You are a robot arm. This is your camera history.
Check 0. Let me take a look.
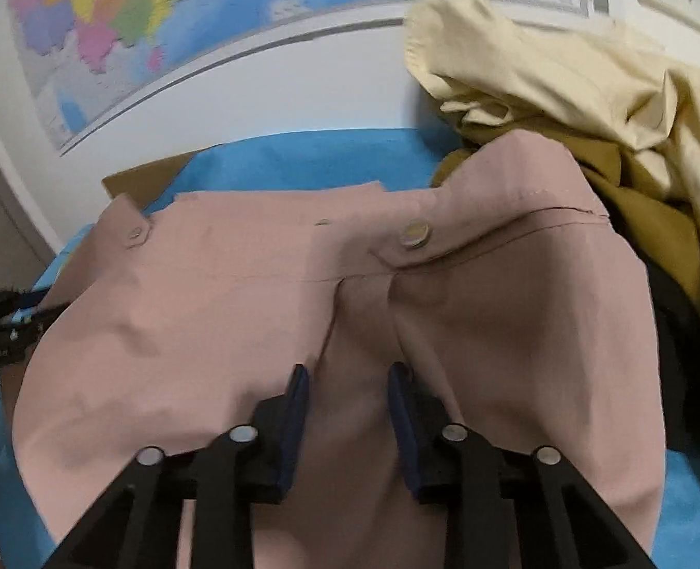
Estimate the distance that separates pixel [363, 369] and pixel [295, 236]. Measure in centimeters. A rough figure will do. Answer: Approx. 9 centimeters
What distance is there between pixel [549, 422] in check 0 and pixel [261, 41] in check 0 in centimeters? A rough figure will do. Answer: Approx. 35 centimeters
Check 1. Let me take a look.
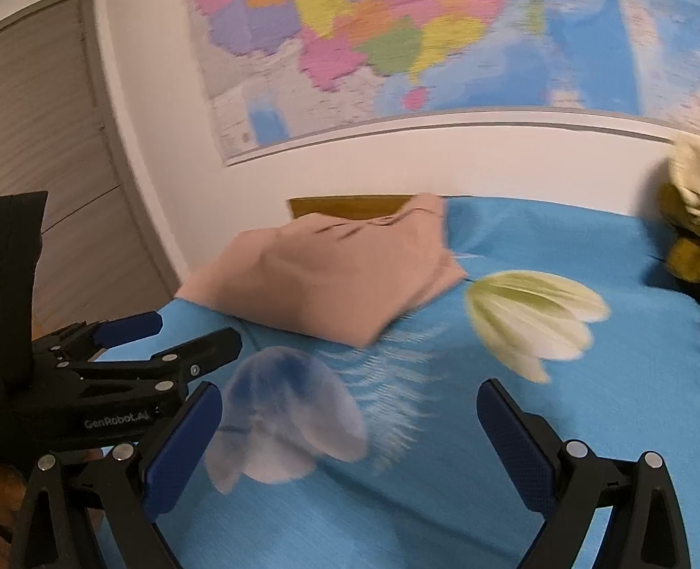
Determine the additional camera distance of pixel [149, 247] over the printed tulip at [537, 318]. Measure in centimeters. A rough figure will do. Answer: Approx. 92 centimeters
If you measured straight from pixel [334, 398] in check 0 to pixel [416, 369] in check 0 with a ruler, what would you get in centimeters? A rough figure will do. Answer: Approx. 3 centimeters
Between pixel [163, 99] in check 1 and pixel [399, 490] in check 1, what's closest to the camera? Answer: Pixel [399, 490] in check 1
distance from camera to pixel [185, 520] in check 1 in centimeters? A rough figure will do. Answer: Approx. 14 centimeters
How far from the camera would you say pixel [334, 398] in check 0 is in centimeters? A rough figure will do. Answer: Approx. 11 centimeters
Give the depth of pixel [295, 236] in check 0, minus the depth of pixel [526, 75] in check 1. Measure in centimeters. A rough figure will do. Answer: -7 centimeters
